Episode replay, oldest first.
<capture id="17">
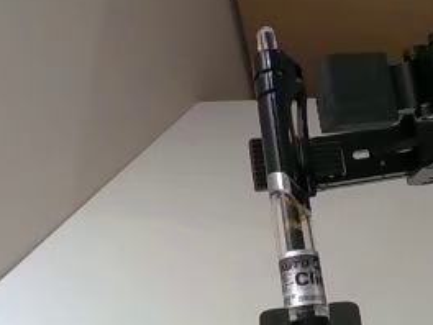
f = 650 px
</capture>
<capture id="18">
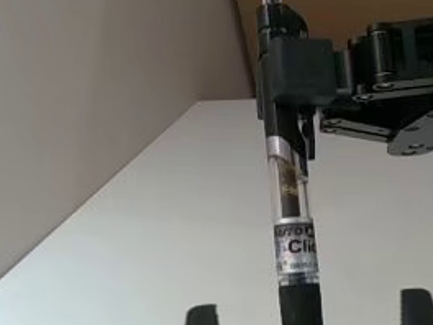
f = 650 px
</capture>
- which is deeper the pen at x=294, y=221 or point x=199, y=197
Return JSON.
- {"answer": "point x=199, y=197"}
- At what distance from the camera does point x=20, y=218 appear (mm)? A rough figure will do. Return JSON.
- {"answer_mm": 624}
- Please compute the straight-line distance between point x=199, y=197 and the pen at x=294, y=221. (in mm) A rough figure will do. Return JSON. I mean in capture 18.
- {"answer_mm": 467}
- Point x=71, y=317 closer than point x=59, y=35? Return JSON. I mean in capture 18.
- {"answer": true}
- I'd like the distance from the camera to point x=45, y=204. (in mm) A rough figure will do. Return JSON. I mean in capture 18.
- {"answer_mm": 650}
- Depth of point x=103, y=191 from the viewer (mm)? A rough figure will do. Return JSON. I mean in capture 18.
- {"answer_mm": 710}
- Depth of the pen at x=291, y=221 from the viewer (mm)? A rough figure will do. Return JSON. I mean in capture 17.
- {"answer_mm": 184}
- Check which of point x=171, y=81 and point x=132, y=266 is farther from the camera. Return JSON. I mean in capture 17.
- {"answer": "point x=171, y=81"}
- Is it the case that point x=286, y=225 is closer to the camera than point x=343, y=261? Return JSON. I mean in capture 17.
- {"answer": true}
